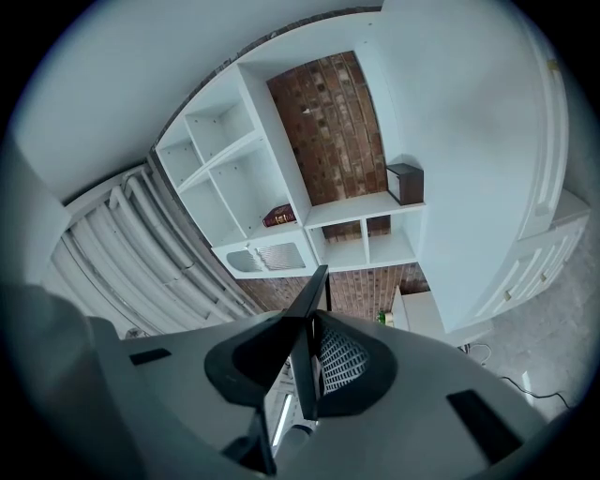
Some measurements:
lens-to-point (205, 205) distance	0.798 meters.
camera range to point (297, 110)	0.556 meters.
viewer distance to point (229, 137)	0.625 meters.
